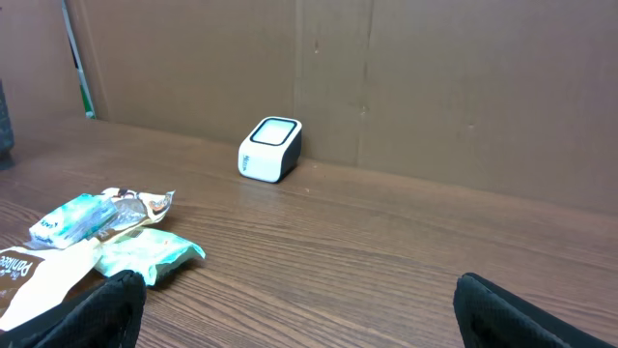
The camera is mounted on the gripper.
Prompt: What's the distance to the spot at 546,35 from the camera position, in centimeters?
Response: About 45.1 centimeters.

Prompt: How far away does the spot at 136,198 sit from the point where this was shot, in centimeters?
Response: About 42.1 centimeters.

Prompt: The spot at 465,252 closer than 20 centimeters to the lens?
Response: No.

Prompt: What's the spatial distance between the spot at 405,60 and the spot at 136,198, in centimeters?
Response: About 47.6 centimeters.

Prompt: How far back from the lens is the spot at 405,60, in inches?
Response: About 21.2 inches.

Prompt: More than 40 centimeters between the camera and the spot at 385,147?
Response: Yes.

